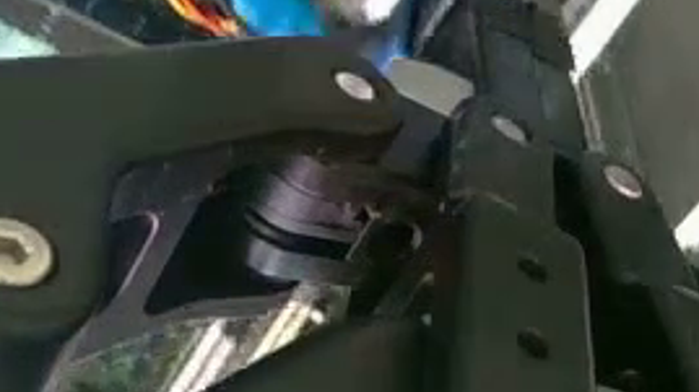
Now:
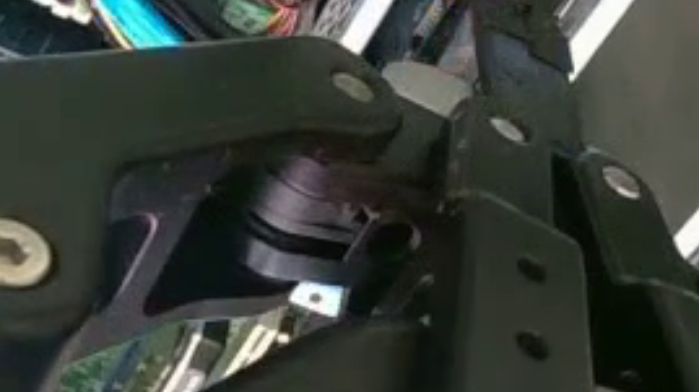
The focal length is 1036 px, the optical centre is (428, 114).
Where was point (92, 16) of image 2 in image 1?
out of view
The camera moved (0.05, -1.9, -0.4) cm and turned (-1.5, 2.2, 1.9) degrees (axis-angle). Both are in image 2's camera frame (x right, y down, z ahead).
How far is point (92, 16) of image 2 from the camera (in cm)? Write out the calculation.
Same point in image 1: out of view, so can't triangulate
Depth by eye ≈ 33.4 cm
